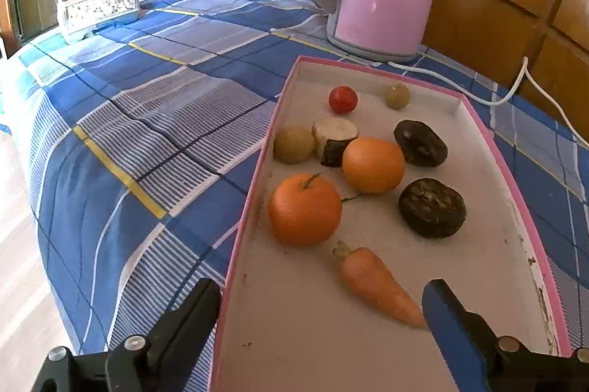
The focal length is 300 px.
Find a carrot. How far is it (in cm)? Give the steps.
Pixel: (365, 273)
Endpoints: (365, 301), (392, 275)
Size in the image = √((392 − 365)² + (301 − 275)²) = 37 px
Physical size ≈ 1.9 cm
Distance = focal length × physical size ÷ size in the image = 300 × 1.9 ÷ 37 = 15.4 cm
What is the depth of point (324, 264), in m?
0.164
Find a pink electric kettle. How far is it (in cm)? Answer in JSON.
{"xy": [378, 6], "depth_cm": 33.0}
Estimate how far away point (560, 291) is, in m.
0.181
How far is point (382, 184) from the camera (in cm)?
18.7
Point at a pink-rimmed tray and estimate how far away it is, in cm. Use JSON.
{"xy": [305, 357], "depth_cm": 12.9}
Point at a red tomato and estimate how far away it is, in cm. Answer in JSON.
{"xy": [343, 98], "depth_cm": 25.5}
